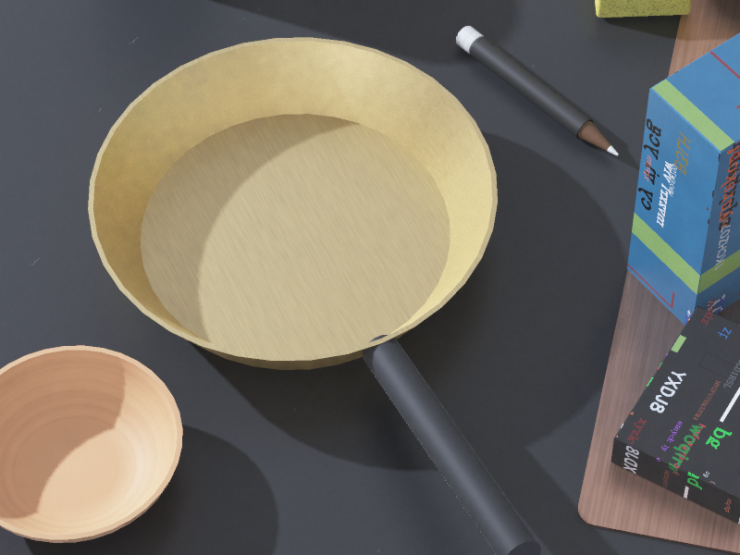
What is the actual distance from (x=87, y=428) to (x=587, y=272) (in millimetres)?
310

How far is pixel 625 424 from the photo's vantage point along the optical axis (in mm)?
1363

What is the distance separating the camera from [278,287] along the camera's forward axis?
145.1 cm

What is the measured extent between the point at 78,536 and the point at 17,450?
3.52 inches

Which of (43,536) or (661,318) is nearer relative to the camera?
(43,536)

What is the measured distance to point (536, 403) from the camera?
1405 mm

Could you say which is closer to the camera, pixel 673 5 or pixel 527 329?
pixel 527 329

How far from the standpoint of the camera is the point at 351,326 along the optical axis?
1434 millimetres

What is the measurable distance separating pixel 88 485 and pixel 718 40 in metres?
0.501

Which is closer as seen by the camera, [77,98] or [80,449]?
[80,449]

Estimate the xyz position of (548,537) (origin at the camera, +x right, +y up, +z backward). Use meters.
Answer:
(0.099, -0.143, -1.354)

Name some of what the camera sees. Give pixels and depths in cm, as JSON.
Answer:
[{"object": "bowl", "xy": [82, 443], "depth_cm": 138.8}]

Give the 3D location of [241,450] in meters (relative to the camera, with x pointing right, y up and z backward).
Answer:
(-0.072, -0.097, -1.389)

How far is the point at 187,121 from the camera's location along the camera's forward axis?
1.507 metres

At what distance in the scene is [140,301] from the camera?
140.1cm

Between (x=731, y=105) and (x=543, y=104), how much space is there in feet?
0.737

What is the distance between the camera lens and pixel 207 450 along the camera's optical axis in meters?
1.390

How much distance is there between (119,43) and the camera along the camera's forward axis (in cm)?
156.9
